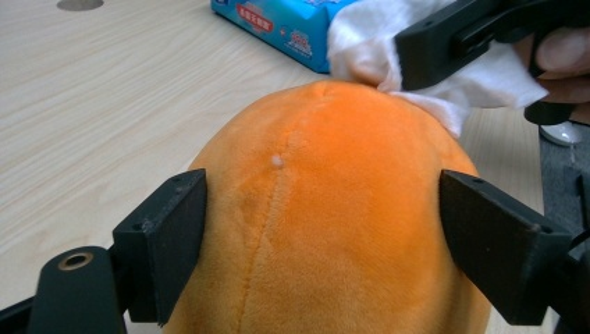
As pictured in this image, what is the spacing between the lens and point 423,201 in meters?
0.083

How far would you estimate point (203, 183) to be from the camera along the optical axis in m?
0.087

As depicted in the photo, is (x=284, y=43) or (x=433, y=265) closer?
(x=433, y=265)

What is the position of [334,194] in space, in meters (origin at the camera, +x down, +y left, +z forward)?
(0.007, -0.011, 0.078)

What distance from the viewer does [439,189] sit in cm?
8.9

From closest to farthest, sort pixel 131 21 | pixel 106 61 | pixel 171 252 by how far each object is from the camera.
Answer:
pixel 171 252
pixel 106 61
pixel 131 21

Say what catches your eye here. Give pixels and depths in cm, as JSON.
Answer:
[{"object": "orange plush toy", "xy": [327, 224], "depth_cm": 7.5}]

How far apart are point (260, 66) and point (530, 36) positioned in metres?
0.223

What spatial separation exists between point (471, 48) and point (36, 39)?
0.381 m

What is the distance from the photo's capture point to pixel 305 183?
3.08 inches

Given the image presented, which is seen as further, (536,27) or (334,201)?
(536,27)

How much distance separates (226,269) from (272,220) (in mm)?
17

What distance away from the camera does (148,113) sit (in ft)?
0.773

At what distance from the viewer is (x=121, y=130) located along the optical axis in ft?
0.723

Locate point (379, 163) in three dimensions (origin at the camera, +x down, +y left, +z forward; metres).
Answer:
(-0.001, -0.023, 0.082)

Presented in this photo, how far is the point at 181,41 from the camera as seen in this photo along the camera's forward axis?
12.56 inches

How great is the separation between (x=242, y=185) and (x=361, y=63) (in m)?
0.065

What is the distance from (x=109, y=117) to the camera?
0.229 metres
